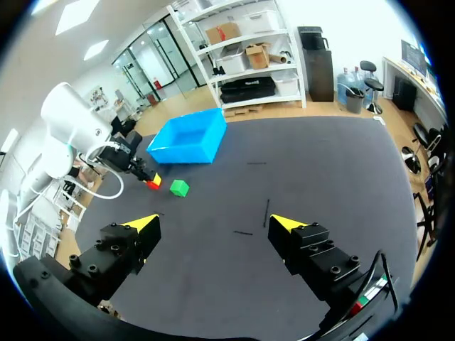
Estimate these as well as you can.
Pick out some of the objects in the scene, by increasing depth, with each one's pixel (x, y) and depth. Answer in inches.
1. green cube: [180, 188]; 13.7 in
2. blue plastic bin: [195, 138]; 20.2 in
3. cardboard box: [258, 55]; 46.5 in
4. white metal shelf: [274, 67]; 49.4 in
5. white metal shelf: [276, 98]; 62.2 in
6. black bag: [239, 90]; 68.1 in

